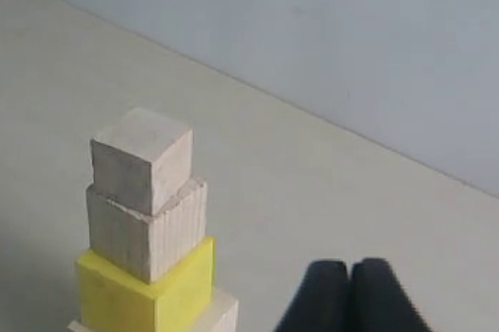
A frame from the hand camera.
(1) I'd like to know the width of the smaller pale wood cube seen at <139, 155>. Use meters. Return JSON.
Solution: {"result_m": 0.059}
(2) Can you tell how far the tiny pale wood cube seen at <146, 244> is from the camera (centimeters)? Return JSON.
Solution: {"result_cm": 40.0}
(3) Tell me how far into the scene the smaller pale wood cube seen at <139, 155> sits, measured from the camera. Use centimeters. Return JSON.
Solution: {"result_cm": 37.5}
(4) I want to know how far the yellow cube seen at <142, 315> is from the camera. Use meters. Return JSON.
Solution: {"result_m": 0.423}
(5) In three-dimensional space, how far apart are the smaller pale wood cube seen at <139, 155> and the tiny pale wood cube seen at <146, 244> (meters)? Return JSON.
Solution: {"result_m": 0.058}
